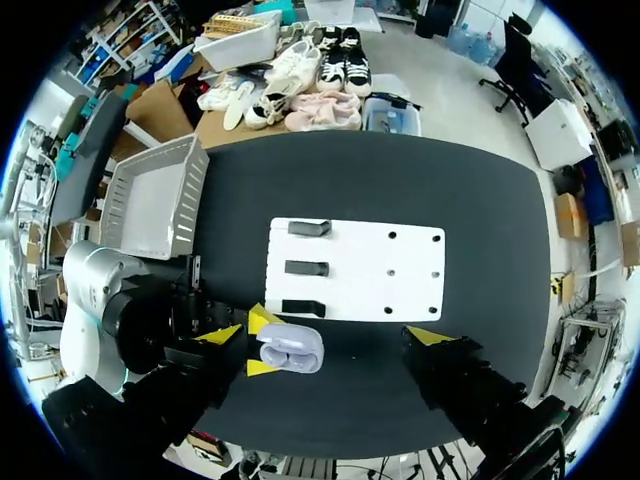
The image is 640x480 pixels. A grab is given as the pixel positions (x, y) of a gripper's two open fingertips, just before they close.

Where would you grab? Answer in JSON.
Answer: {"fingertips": [[307, 281], [309, 255]]}

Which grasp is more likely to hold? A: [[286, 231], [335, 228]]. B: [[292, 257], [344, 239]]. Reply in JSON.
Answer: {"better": "A", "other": "slips"}

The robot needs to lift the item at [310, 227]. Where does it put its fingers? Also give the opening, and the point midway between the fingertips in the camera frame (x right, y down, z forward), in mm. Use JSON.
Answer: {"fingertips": [[310, 243], [311, 217]], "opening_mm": 42, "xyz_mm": [-21, -33, 333]}

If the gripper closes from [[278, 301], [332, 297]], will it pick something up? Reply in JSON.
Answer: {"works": true}

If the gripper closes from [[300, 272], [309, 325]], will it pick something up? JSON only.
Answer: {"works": false, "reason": "blocked"}

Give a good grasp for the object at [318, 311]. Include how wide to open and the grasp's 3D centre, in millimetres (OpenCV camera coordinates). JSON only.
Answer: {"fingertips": [[305, 318], [306, 293]], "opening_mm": 40, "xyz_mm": [-30, 86, 321]}

